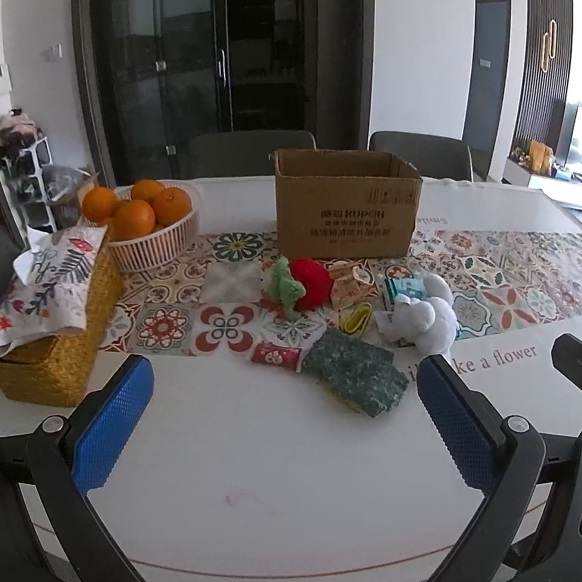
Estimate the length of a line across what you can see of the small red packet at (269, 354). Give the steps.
True size ≈ 5.7 cm
Edge pixels: (253, 351), (300, 360)
Apparent size = sqrt((300 - 253)^2 + (360 - 351)^2) = 48 px
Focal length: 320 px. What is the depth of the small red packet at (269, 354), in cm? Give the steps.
Depth = focal length * true size / apparent size = 320 * 5.7 / 48 = 38.0 cm
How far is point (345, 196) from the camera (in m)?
0.47
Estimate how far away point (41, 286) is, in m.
0.27
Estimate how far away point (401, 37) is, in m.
1.23
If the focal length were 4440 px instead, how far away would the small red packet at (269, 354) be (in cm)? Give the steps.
Depth = focal length * true size / apparent size = 4440 * 5.7 / 48 = 527.2 cm
